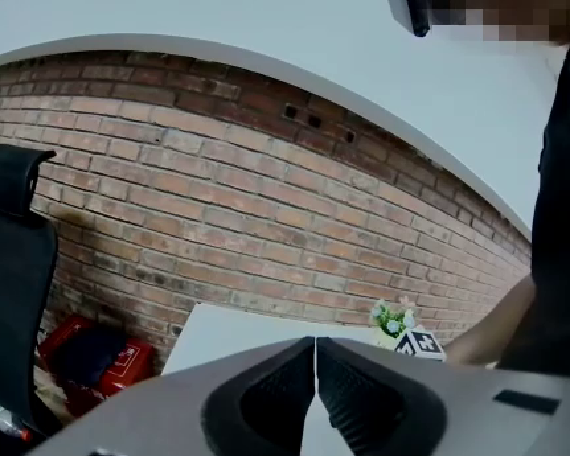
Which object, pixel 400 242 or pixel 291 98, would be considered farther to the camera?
pixel 400 242

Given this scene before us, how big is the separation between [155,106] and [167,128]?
8.6 cm

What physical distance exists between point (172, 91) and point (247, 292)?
0.65m

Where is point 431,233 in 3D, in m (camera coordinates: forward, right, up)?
(0.669, 0.580, -0.014)

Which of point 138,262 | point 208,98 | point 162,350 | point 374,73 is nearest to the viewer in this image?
point 374,73

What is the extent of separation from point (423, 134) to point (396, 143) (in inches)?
5.59

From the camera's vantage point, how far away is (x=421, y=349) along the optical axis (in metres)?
0.25

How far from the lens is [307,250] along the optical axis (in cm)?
61.6

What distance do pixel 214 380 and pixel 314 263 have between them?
57.8 cm

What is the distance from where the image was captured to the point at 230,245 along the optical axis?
0.58 metres

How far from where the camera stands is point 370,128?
0.58m

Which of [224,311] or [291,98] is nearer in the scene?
[291,98]

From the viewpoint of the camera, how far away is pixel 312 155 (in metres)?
0.57

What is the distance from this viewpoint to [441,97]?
0.44m

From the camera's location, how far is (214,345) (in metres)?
0.44

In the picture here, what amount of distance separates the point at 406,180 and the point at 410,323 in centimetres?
48.1

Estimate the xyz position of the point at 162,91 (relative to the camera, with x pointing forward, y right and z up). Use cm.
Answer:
(49.0, -36.8, 40.2)

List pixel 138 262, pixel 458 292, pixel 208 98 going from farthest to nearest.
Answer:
1. pixel 458 292
2. pixel 138 262
3. pixel 208 98

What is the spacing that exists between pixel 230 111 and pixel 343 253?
0.55 m

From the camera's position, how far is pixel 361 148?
23.07 inches

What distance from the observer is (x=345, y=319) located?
67.6 cm

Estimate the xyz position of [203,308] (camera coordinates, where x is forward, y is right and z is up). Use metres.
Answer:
(0.573, -0.258, -0.245)
